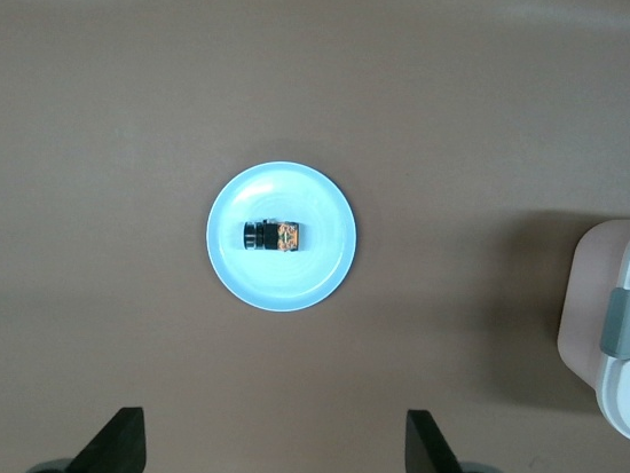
[request] how far to the glossy round blue plate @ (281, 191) from the fingertips
[reply] 417 mm
